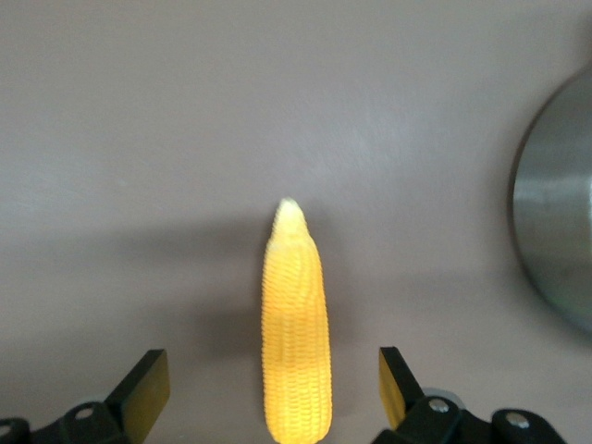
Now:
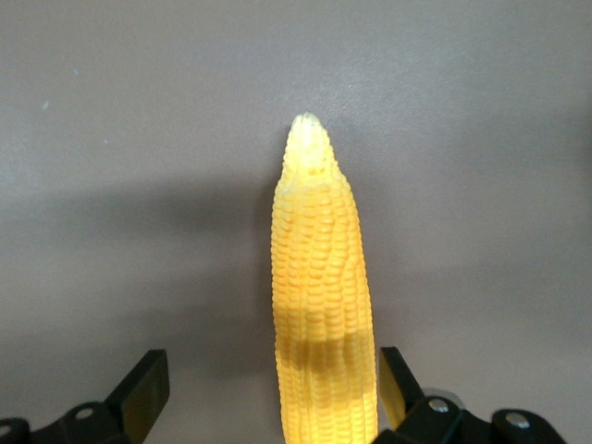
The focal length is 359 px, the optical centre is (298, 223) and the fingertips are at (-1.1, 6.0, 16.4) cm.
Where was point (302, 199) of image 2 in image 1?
[283, 253]
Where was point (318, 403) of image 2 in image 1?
[289, 389]
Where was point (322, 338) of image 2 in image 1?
[293, 345]
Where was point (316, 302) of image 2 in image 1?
[290, 320]
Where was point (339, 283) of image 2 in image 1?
[305, 308]
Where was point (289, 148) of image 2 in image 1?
[276, 219]
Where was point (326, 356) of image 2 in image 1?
[295, 357]
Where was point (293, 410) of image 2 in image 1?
[272, 395]
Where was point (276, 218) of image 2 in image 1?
[266, 264]
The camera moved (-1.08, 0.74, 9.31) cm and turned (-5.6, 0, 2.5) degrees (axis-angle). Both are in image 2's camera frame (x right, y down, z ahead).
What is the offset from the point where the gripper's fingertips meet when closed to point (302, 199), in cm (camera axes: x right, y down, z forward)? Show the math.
Same point in image 1: (283, 253)
Lens distortion: small
With the camera's turn undone = (283, 253) rotated by (5.6, 0, -2.5) degrees = (284, 218)
Parallax in y = 218 − 199 = 19 px
Pixels from centre = 218 − 223 = -5 px
Depth = (focal length × move down − pixels from centre × move ahead) / parallax = (359 × 0.74 − (-5) × 9.31) / 19 = (265.66 − (-46.55)) / 19 = 312.21 / 19 = 16.4 cm
Right of the camera = (x − centre x) × depth / focal length = (302 − 298) × 16.4 / 359 = 0.2 cm
Down from the camera = (y − centre y) × depth / focal length = (199 − 223) × 16.4 / 359 = -1.1 cm
Offset = (right, down, depth) − fingertips = (0.2, -1.1, 16.4) − (-1.1, 6.0, 16.4) = (1.3, -7.1, 0.0) cm
Would the fingertips close on that exact spot? no
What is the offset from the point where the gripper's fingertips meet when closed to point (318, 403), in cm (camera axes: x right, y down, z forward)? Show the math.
Same point in image 1: (289, 389)
Lens distortion: small
With the camera's turn undone = (289, 389) rotated by (5.6, 0, -2.5) degrees = (296, 348)
Parallax in y = 348 − 403 = -55 px
Pixels from centre = 348 − 223 = 125 px
Depth = (focal length × move down − pixels from centre × move ahead) / parallax = (359 × 0.74 − 125 × 9.31) / (-55) = (265.66 − 1163.75) / (-55) = -898.09 / (-55) = 16.3 cm
Right of the camera = (x − centre x) × depth / focal length = (318 − 298) × 16.3 / 359 = 0.9 cm
Down from the camera = (y − centre y) × depth / focal length = (403 − 223) × 16.3 / 359 = 8.2 cm
Offset = (right, down, depth) − fingertips = (0.9, 8.2, 16.3) − (-1.1, 6.0, 16.4) = (2.0, 2.2, -0.1) cm
Would the fingertips close on that exact spot? no
